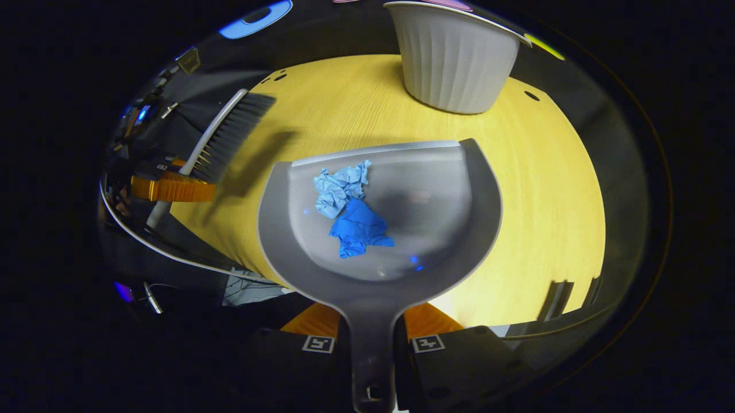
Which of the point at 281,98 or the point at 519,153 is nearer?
the point at 519,153

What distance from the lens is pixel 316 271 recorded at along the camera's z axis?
0.147m

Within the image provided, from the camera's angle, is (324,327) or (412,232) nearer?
(324,327)

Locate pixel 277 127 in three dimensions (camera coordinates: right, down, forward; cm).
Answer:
(-15.4, -16.1, 25.3)

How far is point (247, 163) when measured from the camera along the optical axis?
0.239m

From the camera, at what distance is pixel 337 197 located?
0.558 ft

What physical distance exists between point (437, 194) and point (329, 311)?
0.460ft

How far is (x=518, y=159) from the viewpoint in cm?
17.3

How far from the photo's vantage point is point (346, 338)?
0.075 m

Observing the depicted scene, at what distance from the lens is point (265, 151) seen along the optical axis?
0.785 feet

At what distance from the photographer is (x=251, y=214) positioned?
0.681 ft

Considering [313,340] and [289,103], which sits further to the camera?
[289,103]

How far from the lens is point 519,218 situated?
15.4 cm

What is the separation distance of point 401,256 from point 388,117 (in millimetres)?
204

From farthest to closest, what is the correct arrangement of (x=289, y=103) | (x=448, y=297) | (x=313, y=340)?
(x=289, y=103), (x=448, y=297), (x=313, y=340)

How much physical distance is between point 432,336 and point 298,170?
0.200 meters

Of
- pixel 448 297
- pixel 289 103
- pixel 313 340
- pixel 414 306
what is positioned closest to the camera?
pixel 313 340

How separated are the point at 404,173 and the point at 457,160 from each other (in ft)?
0.183

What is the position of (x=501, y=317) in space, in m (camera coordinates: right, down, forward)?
(0.143, 0.130, 0.125)

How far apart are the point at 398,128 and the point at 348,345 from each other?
0.252 m

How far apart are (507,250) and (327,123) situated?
0.971ft

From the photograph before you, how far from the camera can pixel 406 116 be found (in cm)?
22.0

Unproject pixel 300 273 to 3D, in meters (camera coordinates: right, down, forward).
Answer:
(-0.056, 0.058, 0.133)
